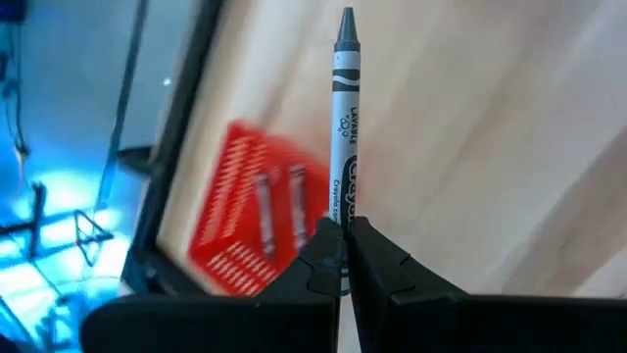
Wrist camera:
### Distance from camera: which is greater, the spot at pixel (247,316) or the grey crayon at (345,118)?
grey crayon at (345,118)

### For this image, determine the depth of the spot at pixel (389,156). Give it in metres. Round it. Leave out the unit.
0.25

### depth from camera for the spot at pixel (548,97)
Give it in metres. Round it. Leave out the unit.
0.20

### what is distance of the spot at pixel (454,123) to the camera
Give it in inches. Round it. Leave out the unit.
9

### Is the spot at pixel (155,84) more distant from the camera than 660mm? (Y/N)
Y.

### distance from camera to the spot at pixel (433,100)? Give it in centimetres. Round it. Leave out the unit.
23

